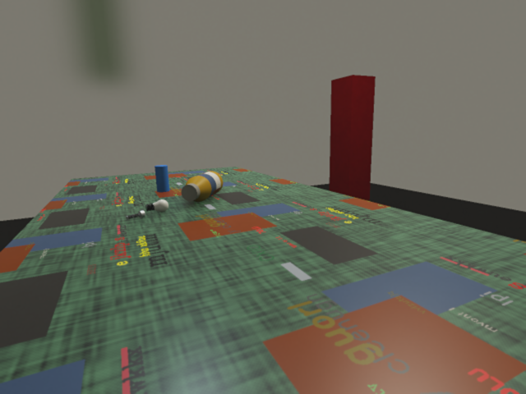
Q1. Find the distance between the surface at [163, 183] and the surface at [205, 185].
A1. around 16.5 cm

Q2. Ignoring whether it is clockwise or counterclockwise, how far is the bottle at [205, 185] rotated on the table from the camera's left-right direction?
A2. around 79 degrees

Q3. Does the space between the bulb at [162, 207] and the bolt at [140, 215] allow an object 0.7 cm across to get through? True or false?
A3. true

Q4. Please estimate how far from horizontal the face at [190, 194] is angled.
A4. around 90 degrees

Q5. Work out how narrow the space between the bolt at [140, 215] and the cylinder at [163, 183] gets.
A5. around 20.6 cm

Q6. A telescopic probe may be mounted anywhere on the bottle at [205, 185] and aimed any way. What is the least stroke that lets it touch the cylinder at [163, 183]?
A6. around 8.9 cm

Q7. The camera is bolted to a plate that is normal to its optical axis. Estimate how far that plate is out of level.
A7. around 78 degrees

